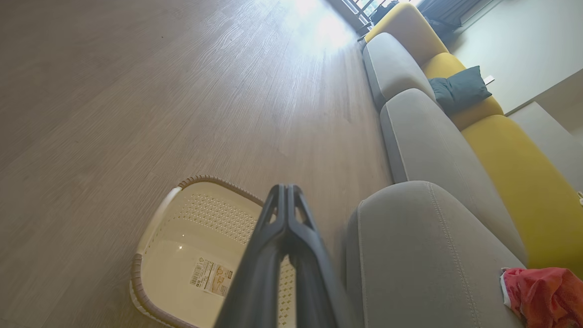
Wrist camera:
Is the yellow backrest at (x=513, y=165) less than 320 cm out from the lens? yep
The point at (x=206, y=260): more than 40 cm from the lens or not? yep
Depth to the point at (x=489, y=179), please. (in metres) 1.306 m
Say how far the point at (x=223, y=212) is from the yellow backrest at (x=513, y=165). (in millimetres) 1647 mm
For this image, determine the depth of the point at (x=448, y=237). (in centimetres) 53.3 cm
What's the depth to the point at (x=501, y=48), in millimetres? 2146 mm
